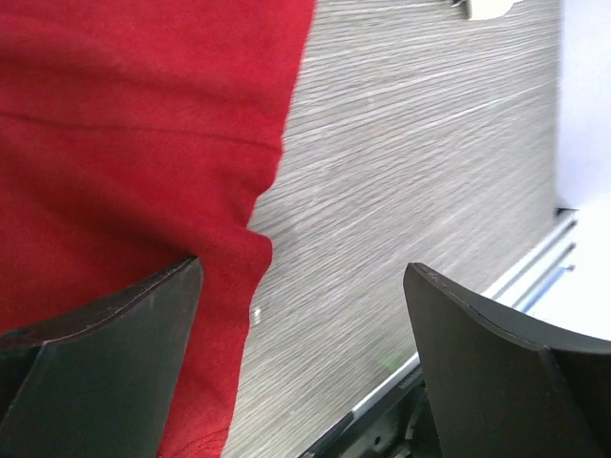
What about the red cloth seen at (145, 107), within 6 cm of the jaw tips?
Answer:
Nope
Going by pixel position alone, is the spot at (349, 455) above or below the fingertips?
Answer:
Below
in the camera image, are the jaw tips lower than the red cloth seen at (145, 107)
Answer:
Yep
